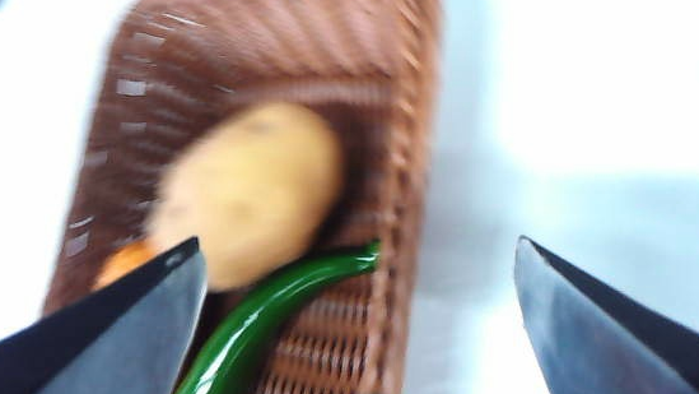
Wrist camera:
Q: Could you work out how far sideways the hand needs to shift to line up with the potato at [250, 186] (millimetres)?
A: 46 mm to the left.
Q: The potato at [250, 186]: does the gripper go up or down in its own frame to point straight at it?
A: Down.
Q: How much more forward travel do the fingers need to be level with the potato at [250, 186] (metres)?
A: 0.101 m.
